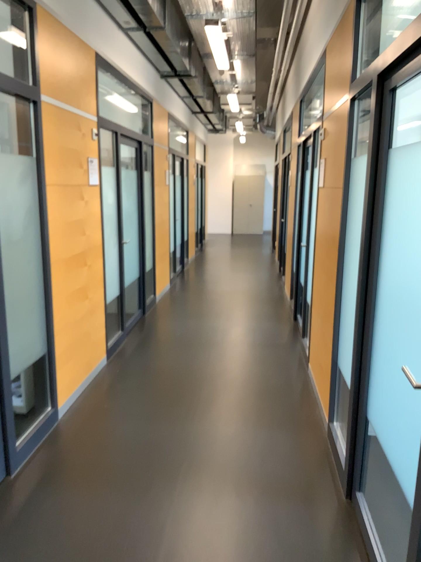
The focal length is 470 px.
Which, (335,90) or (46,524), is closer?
(46,524)

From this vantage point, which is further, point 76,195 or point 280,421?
point 76,195

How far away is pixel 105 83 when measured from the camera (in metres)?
4.46

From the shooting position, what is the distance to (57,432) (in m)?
3.06

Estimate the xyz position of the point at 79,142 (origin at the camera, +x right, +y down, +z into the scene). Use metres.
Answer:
(-0.95, -0.96, 3.44)

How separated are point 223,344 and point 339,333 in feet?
6.75

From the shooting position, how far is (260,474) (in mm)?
2619

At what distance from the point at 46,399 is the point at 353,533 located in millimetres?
1959

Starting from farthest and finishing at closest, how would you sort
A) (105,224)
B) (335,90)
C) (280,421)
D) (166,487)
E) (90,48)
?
(105,224), (90,48), (335,90), (280,421), (166,487)

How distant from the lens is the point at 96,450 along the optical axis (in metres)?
2.84

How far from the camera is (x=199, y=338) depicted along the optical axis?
4.88m

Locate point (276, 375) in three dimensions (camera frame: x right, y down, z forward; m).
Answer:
(0.56, 0.85, 3.97)

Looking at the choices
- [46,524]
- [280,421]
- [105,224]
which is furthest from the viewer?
[105,224]

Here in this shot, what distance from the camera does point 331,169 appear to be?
340cm

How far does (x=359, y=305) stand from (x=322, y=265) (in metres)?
1.32

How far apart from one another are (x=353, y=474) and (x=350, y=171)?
5.41 ft

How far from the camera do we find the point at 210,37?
4.44 metres

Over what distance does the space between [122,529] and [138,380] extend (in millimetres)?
1694

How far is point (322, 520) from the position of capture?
89.1 inches

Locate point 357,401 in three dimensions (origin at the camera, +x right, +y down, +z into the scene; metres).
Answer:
(0.72, 0.62, 2.29)

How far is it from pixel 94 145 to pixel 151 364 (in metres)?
1.91

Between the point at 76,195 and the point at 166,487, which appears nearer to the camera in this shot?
the point at 166,487

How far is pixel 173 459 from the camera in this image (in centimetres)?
275
